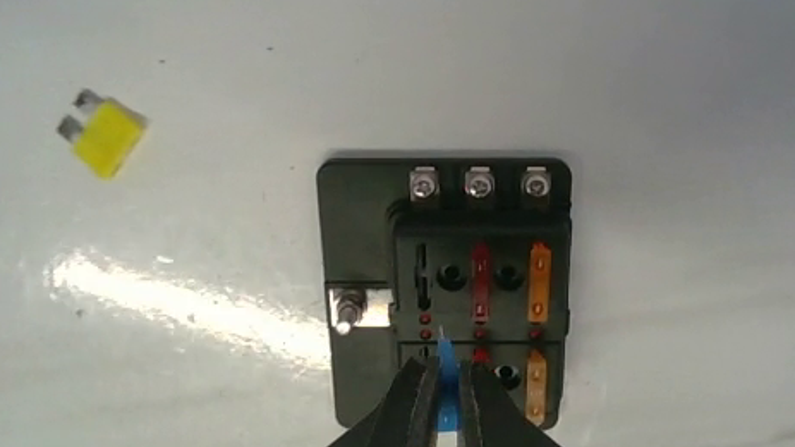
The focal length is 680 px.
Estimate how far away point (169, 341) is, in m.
0.210
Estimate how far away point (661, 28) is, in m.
0.173
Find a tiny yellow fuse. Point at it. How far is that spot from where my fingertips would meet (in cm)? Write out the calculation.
Where the fingertips would meet: pixel (434, 373), depth ≈ 14.9 cm
Tiny yellow fuse: pixel (102, 140), depth ≈ 18.5 cm
Ahead = object depth - fingertip depth = 18.5 - 14.9 = 3.6 cm
Right of the fingertips ≈ -9.3 cm
Down from the fingertips ≈ -6.0 cm
Straight-line distance = √(ahead² + right² + down²) = √(3.6² + (-9.3)² + (-6.0)²) = 11.6 cm
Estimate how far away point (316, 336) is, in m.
0.208
